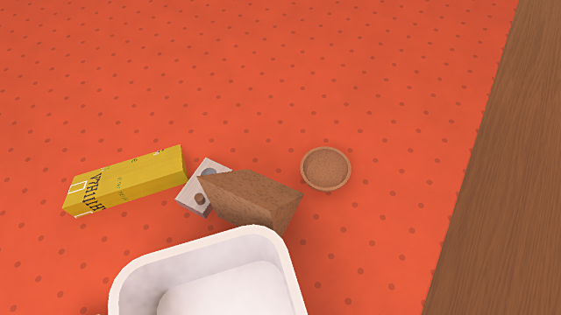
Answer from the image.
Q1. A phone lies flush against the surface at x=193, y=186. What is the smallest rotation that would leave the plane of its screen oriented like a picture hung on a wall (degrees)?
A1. 90°

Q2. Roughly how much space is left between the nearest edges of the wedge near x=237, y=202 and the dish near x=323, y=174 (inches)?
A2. 0.4 in

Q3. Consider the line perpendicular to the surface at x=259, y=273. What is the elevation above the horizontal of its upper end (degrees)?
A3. 90°

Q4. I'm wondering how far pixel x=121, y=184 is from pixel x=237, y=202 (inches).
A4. 6.4 in

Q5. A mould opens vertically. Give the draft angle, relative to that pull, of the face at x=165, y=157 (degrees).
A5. 64°

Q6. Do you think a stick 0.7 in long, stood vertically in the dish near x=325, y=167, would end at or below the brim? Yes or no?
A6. no

